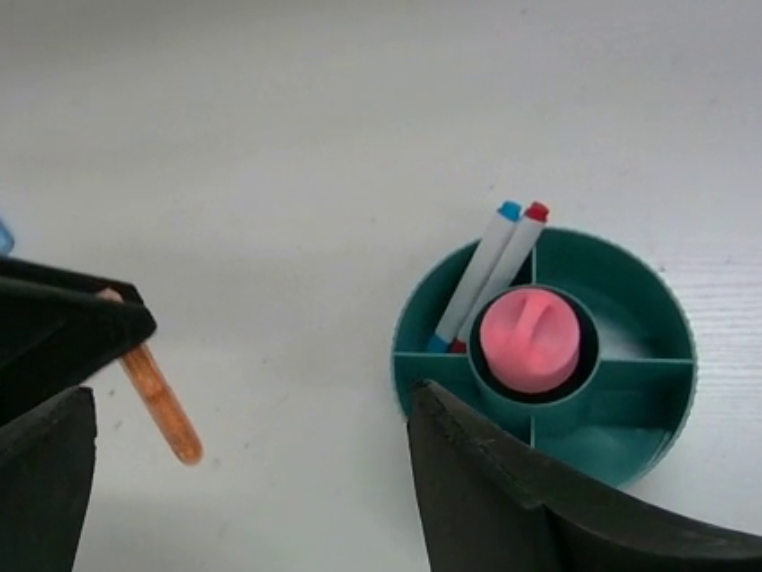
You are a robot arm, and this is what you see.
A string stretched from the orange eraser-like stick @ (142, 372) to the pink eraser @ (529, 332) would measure 16.4cm.
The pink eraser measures 4.1cm across.
